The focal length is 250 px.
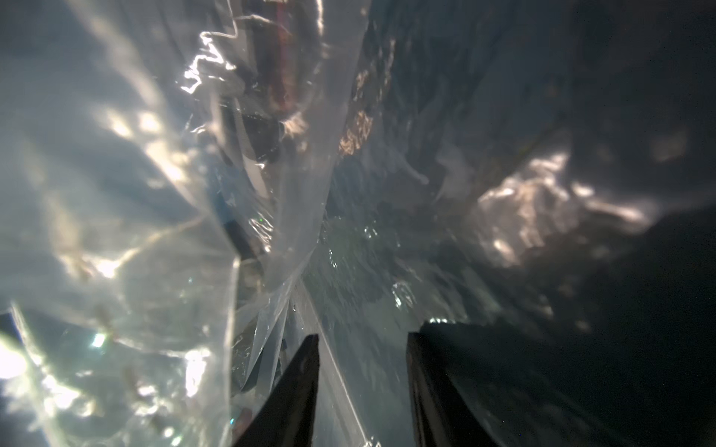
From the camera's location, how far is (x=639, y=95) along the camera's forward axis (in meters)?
0.035

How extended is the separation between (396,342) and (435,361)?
31 mm

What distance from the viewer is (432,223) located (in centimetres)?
7.6

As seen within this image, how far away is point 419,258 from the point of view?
3.32 inches

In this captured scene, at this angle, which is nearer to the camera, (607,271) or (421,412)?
(607,271)

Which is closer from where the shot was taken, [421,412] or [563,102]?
[563,102]

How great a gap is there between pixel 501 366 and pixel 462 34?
0.246 ft

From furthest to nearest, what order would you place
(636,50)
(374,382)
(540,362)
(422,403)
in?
(374,382) → (422,403) → (540,362) → (636,50)

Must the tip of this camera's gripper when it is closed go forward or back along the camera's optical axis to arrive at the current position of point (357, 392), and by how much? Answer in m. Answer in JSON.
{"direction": "forward", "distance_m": 0.068}

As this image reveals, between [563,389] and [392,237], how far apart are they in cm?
5.9

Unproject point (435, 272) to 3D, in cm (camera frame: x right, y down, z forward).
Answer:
(2.5, 1.7, 7.9)

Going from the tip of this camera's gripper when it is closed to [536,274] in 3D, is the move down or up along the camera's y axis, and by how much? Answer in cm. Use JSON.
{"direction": "up", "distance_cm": 3.9}

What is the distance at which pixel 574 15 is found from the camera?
3.9 cm

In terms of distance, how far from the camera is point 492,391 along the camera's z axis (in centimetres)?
6.8

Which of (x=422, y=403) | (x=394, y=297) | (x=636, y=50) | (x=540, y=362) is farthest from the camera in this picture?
(x=394, y=297)

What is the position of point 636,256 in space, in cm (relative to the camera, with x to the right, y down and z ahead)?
(4.3, 0.6, 3.9)

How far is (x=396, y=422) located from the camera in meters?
0.123

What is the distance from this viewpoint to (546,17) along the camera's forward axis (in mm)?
42

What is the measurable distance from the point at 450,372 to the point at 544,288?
0.151 ft

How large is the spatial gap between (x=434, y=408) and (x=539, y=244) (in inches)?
1.85

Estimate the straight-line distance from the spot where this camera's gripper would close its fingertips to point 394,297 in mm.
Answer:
25

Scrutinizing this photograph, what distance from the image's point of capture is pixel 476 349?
0.231 ft

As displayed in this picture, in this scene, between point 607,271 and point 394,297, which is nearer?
point 607,271

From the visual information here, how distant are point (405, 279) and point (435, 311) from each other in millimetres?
15

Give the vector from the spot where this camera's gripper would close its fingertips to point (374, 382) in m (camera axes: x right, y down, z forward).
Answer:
(0.009, 0.035, 0.041)

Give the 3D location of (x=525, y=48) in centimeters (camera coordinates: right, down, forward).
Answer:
(3.1, -2.8, 4.6)

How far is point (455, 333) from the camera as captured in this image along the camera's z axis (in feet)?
0.252
